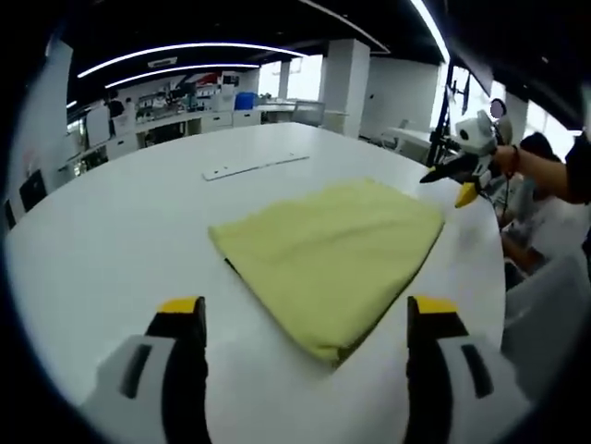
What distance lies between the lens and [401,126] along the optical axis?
2783 mm

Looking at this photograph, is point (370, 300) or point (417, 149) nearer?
point (370, 300)

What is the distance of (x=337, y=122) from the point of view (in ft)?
12.513

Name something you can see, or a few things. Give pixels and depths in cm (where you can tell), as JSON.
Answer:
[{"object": "pale yellow garment", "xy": [332, 254], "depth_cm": 23.1}, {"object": "thin white strip", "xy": [254, 166], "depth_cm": 45.0}, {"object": "round white table", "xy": [120, 231]}, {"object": "person", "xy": [545, 176]}]

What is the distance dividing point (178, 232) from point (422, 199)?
0.495 m

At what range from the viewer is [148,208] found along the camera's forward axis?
0.277 meters

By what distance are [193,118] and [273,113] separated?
148.0 cm

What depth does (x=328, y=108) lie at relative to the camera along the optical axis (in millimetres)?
4147

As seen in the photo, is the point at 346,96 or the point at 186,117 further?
the point at 346,96

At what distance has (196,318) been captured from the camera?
74 mm

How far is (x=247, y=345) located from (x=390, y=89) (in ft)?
18.044

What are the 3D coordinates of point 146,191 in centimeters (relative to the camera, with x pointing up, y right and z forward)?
(6.3, -35.5, 32.9)

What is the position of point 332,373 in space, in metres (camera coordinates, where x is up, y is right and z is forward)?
(-0.125, 0.023, 0.122)

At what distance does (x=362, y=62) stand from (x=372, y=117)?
156.2 centimetres

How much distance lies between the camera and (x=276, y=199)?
1.104ft

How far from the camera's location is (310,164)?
1.639 ft

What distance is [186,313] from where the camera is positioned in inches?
2.98

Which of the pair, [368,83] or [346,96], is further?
[368,83]
